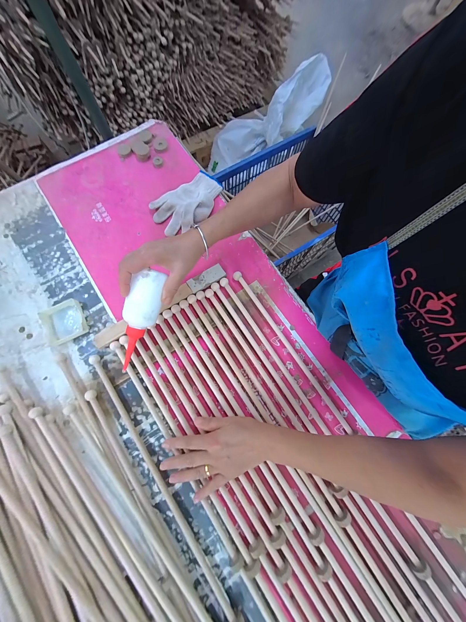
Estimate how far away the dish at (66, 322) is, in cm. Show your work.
Edges: (44, 330), (84, 314)
Physical size ~ 8.8 cm
Size in the image = sqrt((84 - 44)**2 + (330 - 314)**2) = 43 px
Focal length ~ 200 px
Distance = focal length * physical size / size in the image = 200 * 8.8 / 43 = 40.9 cm
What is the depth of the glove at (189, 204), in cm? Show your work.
Edges: (155, 223), (218, 183)
Physical size ~ 17.7 cm
Size in the image = sqrt((218 - 155)**2 + (223 - 183)**2) = 75 px
Distance = focal length * physical size / size in the image = 200 * 17.7 / 75 = 47.2 cm
